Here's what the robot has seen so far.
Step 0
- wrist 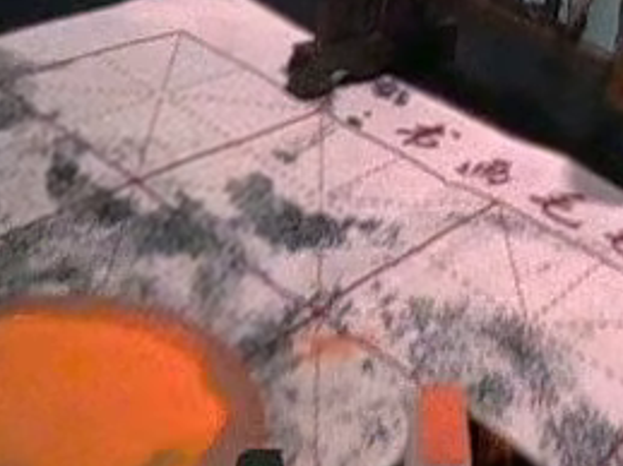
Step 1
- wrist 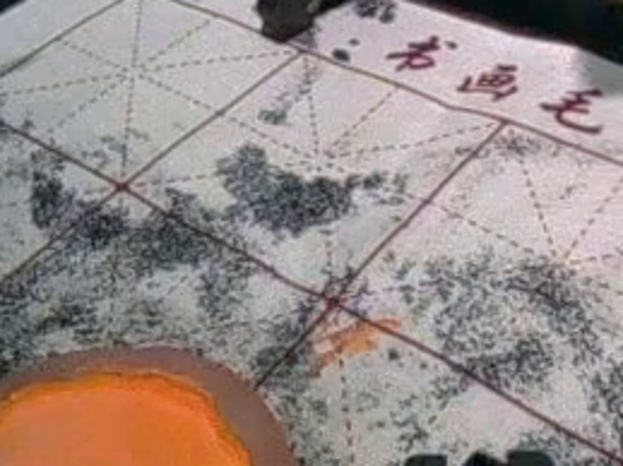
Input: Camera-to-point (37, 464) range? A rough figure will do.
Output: ~0.25 m
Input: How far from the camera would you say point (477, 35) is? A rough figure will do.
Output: ~0.38 m
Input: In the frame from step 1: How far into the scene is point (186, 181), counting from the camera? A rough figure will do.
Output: ~0.34 m
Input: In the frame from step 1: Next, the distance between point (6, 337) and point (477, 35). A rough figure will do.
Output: ~0.21 m
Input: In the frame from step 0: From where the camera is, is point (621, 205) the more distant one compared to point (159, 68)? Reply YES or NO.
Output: NO
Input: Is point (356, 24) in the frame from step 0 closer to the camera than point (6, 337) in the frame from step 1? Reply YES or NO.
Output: NO
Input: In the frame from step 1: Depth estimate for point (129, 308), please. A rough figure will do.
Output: ~0.31 m
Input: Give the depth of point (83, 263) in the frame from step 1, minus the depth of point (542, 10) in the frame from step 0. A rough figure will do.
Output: -0.05 m
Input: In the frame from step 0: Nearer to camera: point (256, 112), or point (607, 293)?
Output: point (607, 293)
